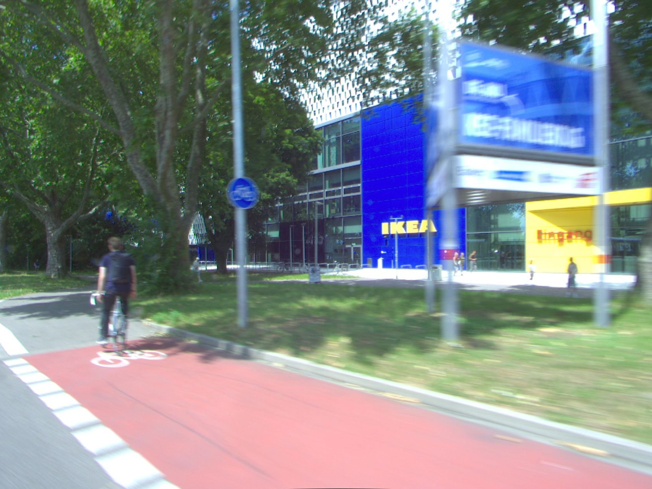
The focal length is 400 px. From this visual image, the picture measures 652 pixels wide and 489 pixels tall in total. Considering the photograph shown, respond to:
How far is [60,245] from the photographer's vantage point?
26686mm

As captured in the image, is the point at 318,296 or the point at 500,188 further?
the point at 318,296

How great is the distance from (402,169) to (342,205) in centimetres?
797

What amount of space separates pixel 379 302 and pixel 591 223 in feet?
75.8

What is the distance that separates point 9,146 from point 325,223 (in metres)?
27.4

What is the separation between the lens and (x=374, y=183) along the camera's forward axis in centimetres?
3860

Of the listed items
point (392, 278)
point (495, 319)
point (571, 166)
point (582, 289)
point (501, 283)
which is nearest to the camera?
point (571, 166)

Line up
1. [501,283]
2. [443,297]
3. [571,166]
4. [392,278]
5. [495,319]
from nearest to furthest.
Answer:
[571,166]
[495,319]
[443,297]
[501,283]
[392,278]

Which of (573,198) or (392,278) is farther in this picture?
(392,278)

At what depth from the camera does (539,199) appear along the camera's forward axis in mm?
7496

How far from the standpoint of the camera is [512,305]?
32.9 ft

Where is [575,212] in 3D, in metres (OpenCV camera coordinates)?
(17.05, -2.09, 26.91)

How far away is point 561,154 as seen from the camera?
6.38 meters

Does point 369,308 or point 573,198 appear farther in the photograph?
point 369,308

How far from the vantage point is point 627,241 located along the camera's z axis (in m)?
25.1

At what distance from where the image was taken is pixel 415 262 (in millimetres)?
35360

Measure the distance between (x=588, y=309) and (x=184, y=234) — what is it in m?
12.2

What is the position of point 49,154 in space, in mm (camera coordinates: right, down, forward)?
(-12546, -3934, 18631)

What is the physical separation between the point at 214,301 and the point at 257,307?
1859mm

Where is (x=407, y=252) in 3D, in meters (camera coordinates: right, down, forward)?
(7.38, 0.65, 35.97)

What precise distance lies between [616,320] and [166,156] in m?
11.2

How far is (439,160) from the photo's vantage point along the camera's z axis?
6.63 metres

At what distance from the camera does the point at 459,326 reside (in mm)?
7248
